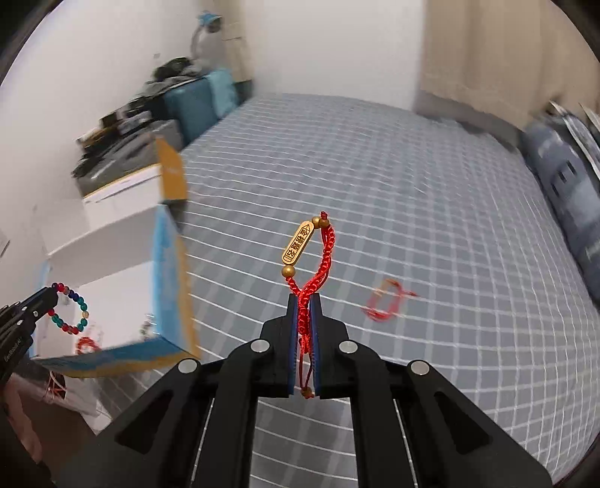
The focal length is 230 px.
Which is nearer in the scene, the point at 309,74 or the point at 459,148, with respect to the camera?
the point at 459,148

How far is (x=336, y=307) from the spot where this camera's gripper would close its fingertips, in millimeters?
230

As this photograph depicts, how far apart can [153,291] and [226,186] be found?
0.414 meters

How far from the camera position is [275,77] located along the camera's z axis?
3.194ft

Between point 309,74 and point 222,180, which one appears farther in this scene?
point 309,74

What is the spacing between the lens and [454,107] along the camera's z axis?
0.777 meters

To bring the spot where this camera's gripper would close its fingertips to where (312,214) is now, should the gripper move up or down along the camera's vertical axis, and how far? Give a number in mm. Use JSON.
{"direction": "up", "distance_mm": 103}

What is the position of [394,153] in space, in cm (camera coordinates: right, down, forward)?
(29.7, -31.0, 70.2)

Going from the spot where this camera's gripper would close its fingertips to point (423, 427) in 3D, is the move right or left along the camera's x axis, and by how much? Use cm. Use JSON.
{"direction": "right", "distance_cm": 2.9}

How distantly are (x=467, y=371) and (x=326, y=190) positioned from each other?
495 mm

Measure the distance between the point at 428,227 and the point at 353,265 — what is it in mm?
218

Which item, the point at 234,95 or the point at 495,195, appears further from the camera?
the point at 234,95

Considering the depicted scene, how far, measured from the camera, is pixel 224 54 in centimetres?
79.1

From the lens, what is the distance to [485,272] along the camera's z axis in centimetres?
37.9

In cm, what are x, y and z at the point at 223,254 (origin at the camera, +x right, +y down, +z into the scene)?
(-15.8, 1.8, 42.1)

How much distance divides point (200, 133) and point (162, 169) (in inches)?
26.63

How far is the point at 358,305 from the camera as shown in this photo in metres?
0.348

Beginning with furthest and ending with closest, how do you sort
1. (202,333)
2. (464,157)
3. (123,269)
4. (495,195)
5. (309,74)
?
(309,74) > (464,157) > (495,195) > (123,269) > (202,333)

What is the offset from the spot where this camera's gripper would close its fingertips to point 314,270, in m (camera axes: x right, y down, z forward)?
(0.012, 0.007, 0.265)

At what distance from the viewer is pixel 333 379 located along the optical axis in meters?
0.062

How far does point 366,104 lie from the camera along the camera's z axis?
35.38 inches

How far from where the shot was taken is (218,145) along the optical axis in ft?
2.478

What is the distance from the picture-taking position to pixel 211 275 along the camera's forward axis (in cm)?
38.7

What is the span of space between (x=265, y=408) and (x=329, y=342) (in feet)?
0.832

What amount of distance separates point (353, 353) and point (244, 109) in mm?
1159

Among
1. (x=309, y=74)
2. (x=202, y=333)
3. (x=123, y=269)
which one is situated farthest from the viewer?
(x=309, y=74)

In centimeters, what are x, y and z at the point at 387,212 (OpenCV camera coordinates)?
(18.4, -7.4, 50.5)
